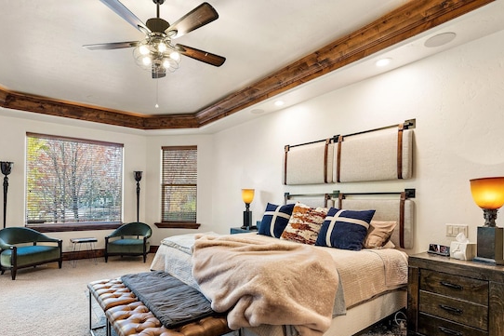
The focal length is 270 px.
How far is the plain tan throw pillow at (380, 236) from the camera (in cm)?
271.9
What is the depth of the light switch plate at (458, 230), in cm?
248.8
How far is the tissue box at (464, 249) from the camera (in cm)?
216.2
